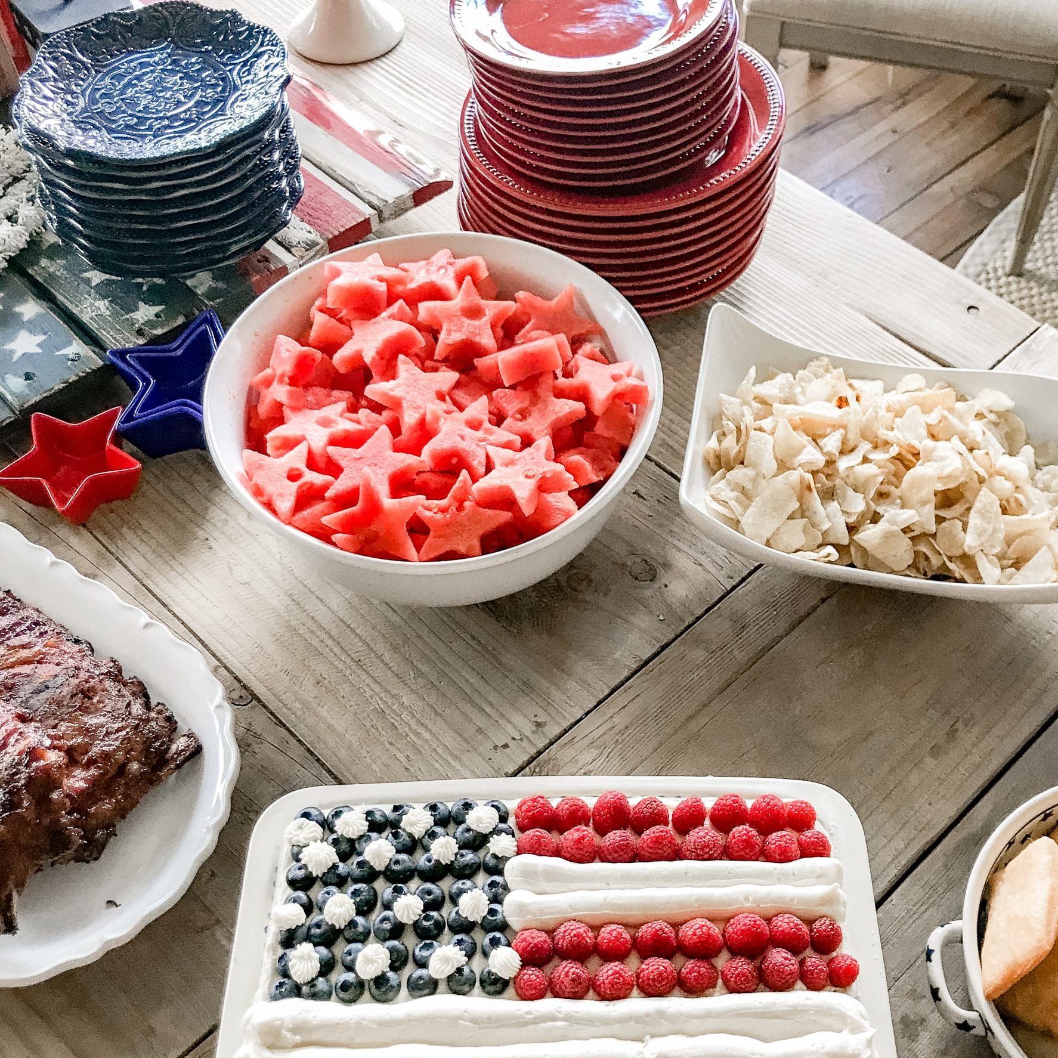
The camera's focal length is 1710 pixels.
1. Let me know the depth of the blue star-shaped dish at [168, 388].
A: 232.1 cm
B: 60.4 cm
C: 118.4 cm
C
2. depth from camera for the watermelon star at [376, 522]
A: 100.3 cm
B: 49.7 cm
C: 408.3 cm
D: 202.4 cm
A
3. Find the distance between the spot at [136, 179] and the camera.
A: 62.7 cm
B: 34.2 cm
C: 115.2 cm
C
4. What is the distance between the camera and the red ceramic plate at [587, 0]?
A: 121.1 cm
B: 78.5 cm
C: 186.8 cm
A
